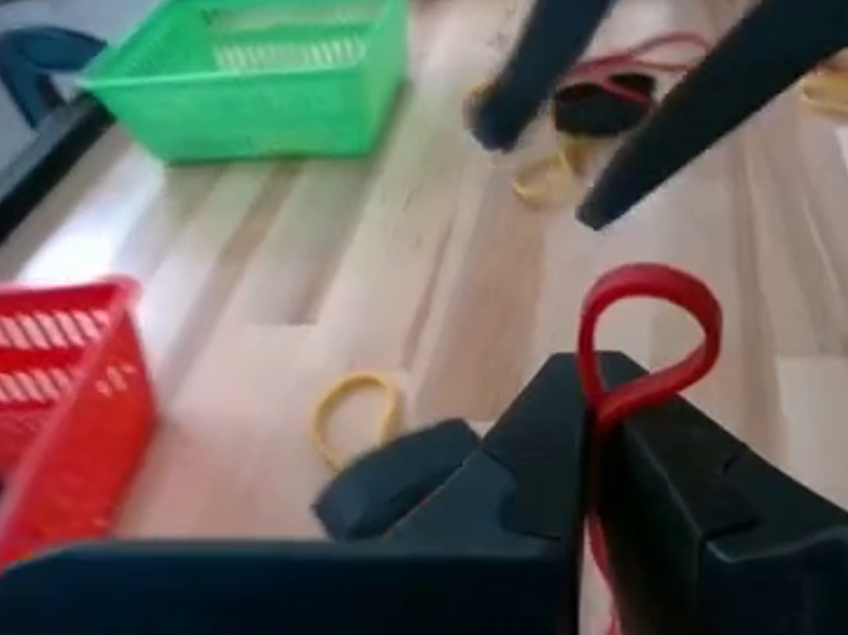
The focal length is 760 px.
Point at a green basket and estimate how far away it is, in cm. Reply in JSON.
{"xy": [272, 50], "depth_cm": 46.3}
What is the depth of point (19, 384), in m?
0.280
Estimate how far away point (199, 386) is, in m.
0.290
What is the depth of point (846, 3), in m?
0.090
